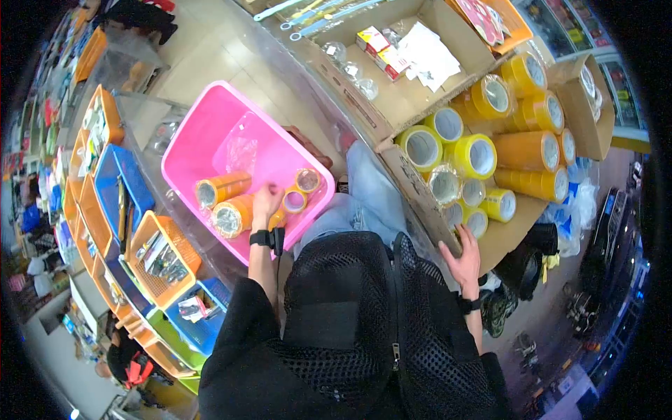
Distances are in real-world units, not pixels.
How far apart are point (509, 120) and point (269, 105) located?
4.316 ft

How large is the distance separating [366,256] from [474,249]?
25.2cm

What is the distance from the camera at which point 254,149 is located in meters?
0.822

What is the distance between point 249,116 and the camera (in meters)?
0.770

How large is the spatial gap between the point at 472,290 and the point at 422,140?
35.8 cm

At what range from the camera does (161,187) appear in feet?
3.594

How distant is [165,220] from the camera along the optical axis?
1.892 feet

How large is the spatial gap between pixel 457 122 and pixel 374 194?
287mm

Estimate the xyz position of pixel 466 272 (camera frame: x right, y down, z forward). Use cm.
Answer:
(29.1, 13.2, 36.8)

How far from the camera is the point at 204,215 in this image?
0.553 m

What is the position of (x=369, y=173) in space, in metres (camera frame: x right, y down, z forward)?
(0.119, -0.101, 0.590)

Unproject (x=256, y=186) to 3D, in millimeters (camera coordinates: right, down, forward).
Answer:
(-291, -96, 862)

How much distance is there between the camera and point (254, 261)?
1.389ft

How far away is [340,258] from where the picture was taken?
382mm

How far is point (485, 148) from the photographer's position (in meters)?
0.377

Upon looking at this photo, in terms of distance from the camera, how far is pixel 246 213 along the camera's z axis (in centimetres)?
60.5

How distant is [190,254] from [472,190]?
0.878 meters
